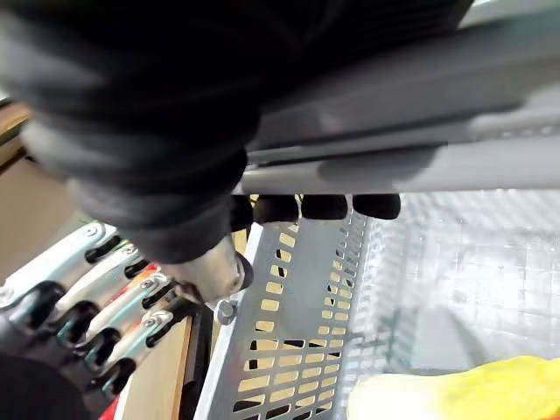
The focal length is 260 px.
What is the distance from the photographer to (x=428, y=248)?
0.292 metres

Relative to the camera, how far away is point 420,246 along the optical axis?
0.297 metres

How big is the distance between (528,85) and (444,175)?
2.3cm

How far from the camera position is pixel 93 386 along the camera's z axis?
15.2 centimetres

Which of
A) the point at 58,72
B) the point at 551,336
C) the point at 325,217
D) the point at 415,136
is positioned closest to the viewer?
the point at 58,72

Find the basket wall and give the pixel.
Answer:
[290,351]

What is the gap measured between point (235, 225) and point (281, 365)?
0.515 feet

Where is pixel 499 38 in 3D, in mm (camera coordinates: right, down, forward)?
(42, -33, 47)

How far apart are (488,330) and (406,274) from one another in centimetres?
8.4

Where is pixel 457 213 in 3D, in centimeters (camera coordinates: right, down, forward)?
(19.9, -0.7, 28.5)

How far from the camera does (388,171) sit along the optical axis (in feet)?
0.241

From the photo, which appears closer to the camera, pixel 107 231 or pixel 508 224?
pixel 107 231

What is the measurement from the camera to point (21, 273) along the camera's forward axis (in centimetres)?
14.0

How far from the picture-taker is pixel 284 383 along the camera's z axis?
8.70 inches

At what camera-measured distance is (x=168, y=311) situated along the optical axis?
18.5cm

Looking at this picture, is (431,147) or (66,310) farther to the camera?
(66,310)

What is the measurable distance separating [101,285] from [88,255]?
2.0 centimetres

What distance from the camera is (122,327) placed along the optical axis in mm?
172
